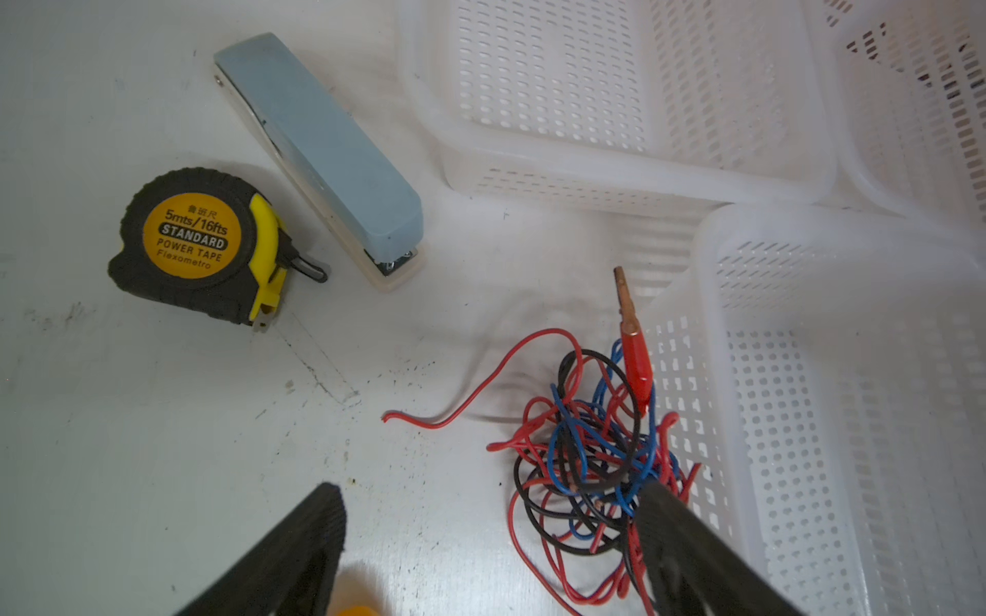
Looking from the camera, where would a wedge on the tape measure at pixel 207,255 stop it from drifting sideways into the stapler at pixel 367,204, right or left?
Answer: Right.
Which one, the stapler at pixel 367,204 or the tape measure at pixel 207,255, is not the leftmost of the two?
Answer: The stapler.
